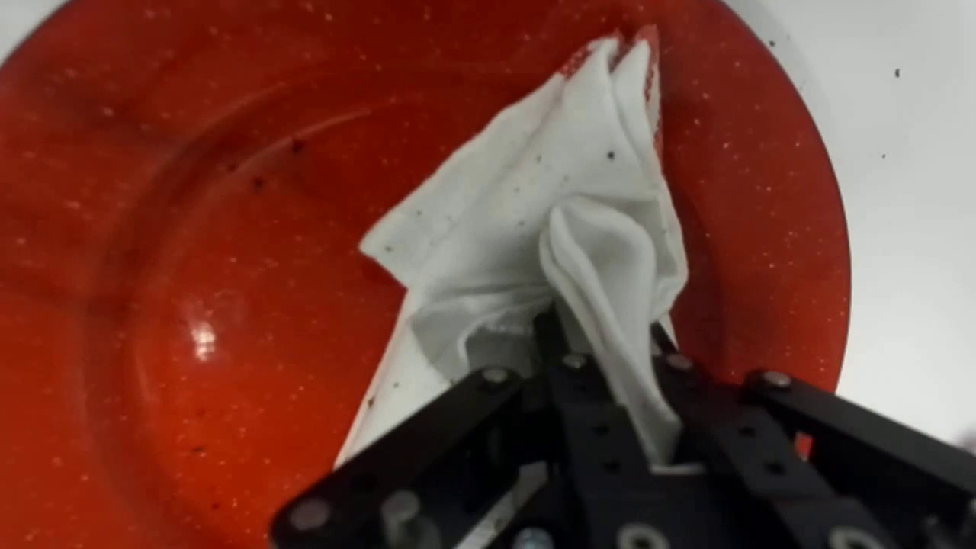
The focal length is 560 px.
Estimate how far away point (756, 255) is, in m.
0.178
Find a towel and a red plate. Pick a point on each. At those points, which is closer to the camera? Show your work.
Towel: at (537, 223), depth ≈ 14.7 cm
Red plate: at (235, 341), depth ≈ 17.4 cm
Comparison: 14.7 < 17.4
Closer to the camera: towel
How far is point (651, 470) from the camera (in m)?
0.089
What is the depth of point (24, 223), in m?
0.141
